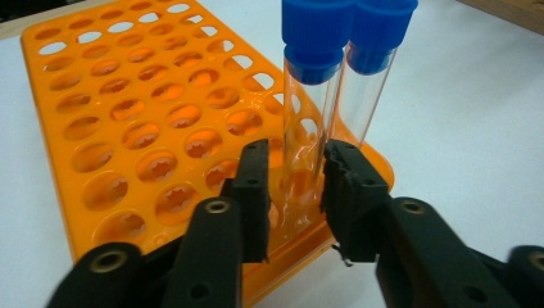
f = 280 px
[request] Could you check which is nearer to the camera, the spot at <470, 119> or the spot at <53, 168>?
[reply] The spot at <53, 168>.
[request] I'd like the distance from the camera to the orange rack at <137, 137>.
[reply] ~136 millimetres.
[request] What is the depth value of the spot at <485, 199>?
[reply] ~162 millimetres.
[request] Quick check: how far is the orange rack at <137, 137> from the spot at <53, 168>?
[reply] ~38 millimetres.
[request] The spot at <230, 239> and the spot at <28, 175>: which is further from the camera?
[reply] The spot at <28, 175>.
